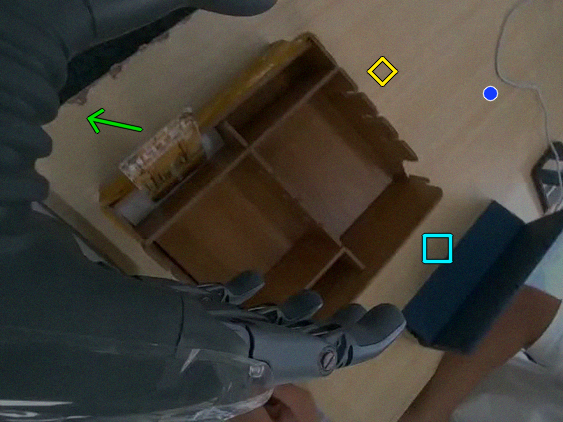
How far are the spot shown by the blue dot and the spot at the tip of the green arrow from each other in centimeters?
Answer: 48.8cm
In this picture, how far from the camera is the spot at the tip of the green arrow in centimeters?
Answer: 30.5cm
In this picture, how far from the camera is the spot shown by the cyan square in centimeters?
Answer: 53.1cm
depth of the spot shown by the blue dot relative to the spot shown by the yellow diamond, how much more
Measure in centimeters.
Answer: 9.1cm
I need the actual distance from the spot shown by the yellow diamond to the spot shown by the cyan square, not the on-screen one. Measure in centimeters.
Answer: 26.4cm
